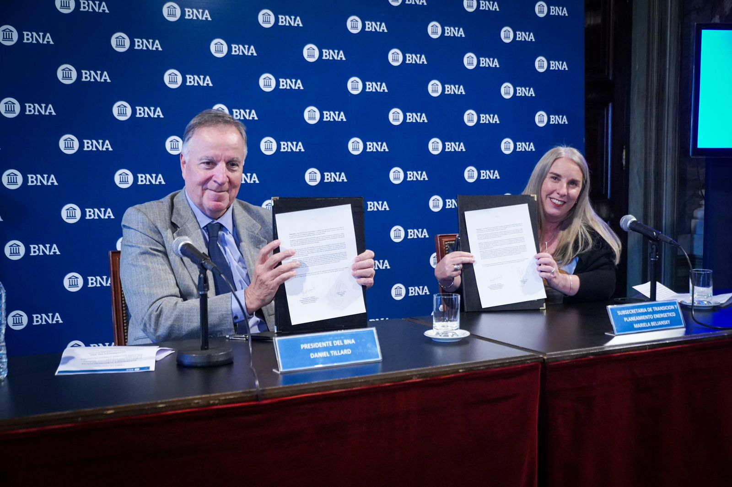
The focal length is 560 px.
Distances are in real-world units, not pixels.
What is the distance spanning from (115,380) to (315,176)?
7.82ft

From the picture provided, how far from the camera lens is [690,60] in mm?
3982

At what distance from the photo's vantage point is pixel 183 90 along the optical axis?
10.5 ft

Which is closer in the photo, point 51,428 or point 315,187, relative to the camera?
point 51,428

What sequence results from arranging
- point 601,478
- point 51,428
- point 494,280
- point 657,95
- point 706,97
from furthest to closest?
1. point 657,95
2. point 706,97
3. point 494,280
4. point 601,478
5. point 51,428

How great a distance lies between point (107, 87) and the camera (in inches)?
120

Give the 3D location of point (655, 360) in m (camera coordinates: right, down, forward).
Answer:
(0.76, 0.31, 1.47)

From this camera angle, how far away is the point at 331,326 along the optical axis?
5.29ft

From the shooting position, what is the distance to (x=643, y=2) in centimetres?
412

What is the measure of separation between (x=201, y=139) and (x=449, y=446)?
1282mm

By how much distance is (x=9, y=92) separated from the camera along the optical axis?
2895mm

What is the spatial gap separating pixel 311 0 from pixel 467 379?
112 inches

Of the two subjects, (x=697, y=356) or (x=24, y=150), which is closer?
(x=697, y=356)

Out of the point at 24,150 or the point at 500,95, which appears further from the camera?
the point at 500,95

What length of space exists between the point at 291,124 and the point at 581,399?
2488 mm

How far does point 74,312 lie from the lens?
304 cm

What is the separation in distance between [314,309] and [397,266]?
2.11 metres

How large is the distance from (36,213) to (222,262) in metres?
1.63

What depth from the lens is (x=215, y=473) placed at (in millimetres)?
1084

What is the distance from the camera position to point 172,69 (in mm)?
3168

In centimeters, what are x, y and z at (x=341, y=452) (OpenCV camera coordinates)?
(-5, 44, 119)

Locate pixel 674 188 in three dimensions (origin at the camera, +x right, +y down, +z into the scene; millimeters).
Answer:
(2242, -401, 4078)

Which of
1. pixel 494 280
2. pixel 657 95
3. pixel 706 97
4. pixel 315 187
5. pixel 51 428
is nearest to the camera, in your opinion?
pixel 51 428
